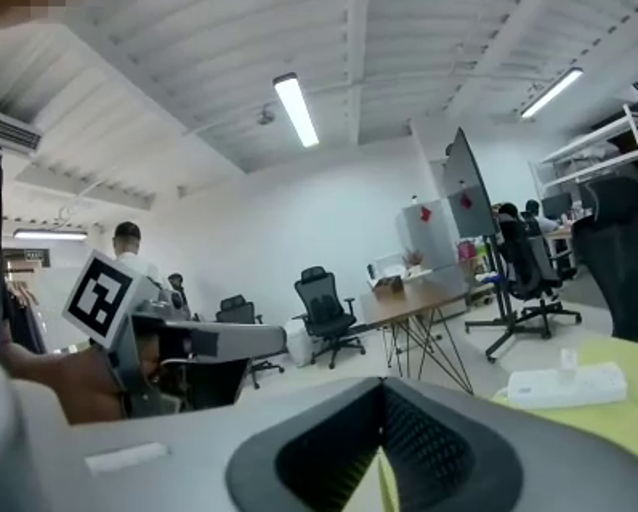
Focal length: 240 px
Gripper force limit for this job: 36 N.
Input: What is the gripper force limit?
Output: The gripper force limit is 36 N.
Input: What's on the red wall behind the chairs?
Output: The wall is white, not red.
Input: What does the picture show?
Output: A wide-angle view of a white-walled office with black chairs, a wooden table and a few people, seen past a gripper in the foreground.
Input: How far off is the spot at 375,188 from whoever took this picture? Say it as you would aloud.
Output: eleven feet
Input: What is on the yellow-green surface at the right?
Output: A white power strip.
